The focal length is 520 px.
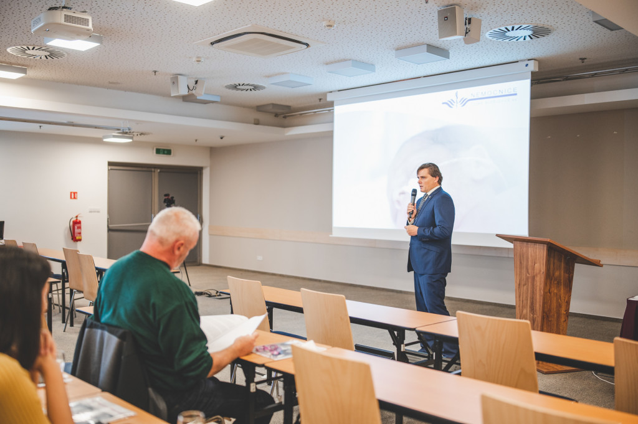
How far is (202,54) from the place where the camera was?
6066 millimetres

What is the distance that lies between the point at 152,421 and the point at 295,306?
2.08m

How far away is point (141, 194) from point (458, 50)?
7.83 meters

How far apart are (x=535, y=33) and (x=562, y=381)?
131 inches

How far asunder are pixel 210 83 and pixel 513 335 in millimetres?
6119

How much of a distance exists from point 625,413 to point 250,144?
988cm

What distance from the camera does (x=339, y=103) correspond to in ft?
26.4

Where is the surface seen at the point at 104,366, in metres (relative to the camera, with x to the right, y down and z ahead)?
(-0.87, 0.63, 2.12)

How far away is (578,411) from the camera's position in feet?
6.28

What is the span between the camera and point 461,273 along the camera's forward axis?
7754mm

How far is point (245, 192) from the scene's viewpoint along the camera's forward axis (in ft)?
37.1

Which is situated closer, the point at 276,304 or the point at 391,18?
the point at 276,304

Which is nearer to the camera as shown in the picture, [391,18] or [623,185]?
[391,18]

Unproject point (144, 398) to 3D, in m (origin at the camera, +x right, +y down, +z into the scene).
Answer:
(-0.69, 0.74, 2.06)

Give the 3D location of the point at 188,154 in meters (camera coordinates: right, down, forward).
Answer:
(-2.95, -1.30, 11.80)

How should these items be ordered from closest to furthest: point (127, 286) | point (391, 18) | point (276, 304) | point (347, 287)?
point (127, 286)
point (276, 304)
point (391, 18)
point (347, 287)

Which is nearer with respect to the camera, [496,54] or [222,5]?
[222,5]

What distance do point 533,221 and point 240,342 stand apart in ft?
18.7

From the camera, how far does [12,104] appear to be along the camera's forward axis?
7027mm

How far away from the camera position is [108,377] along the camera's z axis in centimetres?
209

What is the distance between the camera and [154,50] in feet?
19.4

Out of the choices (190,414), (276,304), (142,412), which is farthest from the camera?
(276,304)

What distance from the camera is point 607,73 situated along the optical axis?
20.8ft
